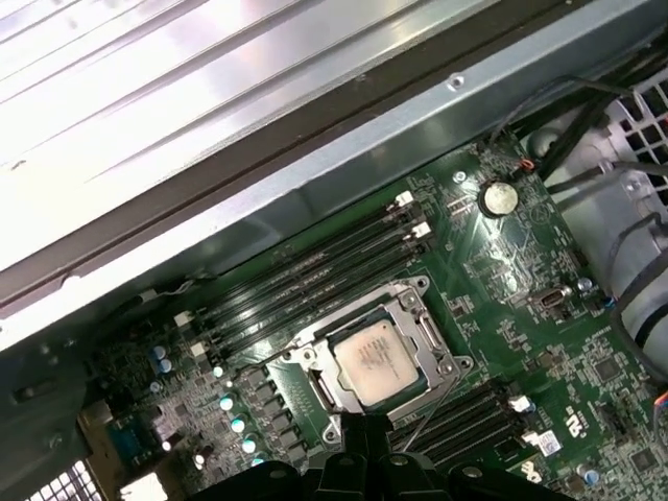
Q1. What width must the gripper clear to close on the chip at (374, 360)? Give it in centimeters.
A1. roughly 4.4 centimeters

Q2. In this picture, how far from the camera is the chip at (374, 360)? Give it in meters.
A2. roughly 0.246 meters

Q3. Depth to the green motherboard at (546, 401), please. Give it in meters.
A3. roughly 0.250 meters

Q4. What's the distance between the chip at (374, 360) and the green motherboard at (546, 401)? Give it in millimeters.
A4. roughly 109 millimeters

